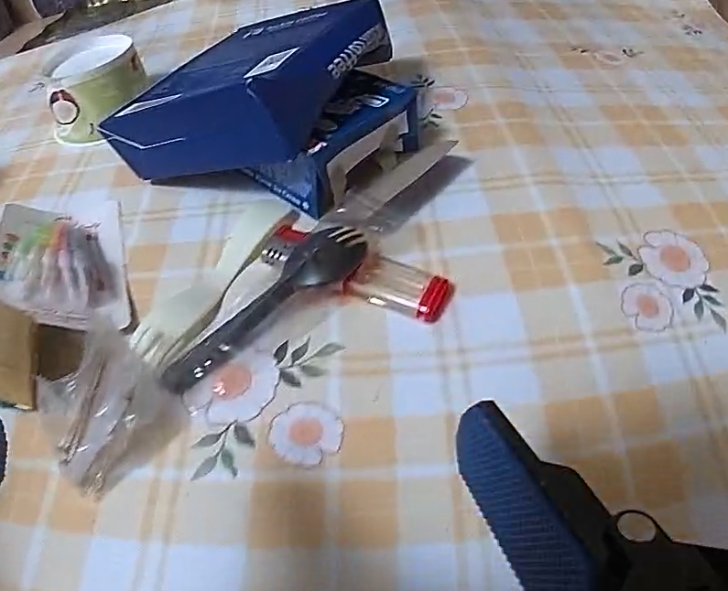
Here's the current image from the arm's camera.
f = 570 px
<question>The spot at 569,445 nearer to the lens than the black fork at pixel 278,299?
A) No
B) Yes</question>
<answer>B</answer>
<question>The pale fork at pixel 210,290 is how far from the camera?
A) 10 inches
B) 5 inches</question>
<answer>A</answer>
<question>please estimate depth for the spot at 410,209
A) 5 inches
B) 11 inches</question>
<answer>B</answer>
